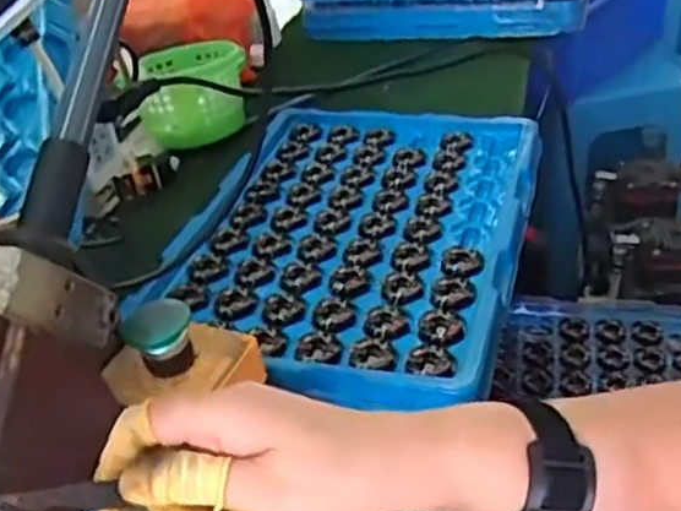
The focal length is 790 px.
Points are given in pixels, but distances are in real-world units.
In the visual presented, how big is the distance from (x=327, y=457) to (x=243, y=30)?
72.4 cm

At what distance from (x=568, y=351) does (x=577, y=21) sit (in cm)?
41.7

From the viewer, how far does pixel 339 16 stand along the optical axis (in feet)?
3.379

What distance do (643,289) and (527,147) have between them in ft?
1.229

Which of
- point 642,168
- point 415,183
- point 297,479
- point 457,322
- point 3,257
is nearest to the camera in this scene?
point 3,257

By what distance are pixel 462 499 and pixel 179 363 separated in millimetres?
201

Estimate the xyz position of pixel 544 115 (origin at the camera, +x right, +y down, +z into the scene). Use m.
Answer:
(0.260, -0.178, 0.984)

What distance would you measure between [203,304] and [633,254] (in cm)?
60.2

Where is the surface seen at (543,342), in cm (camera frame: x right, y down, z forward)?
(21.9, 9.4, 84.6)

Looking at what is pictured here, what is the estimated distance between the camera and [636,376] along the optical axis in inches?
31.11

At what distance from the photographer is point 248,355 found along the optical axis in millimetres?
483

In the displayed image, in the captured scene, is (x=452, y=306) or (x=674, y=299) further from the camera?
(x=674, y=299)

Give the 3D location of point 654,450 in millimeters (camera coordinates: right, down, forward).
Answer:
(151, 93, 375)

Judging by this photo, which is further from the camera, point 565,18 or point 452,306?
point 565,18

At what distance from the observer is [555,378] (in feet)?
2.614

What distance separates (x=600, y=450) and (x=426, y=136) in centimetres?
46.1

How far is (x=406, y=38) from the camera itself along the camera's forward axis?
3.328 ft

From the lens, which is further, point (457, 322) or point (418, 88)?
point (418, 88)

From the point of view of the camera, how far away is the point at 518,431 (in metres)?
0.356

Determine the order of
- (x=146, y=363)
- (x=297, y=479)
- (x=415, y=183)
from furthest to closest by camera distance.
1. (x=415, y=183)
2. (x=146, y=363)
3. (x=297, y=479)

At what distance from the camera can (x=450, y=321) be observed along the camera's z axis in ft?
1.814

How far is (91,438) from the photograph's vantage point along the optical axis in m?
0.435

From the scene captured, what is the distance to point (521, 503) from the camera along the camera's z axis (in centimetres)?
34.6
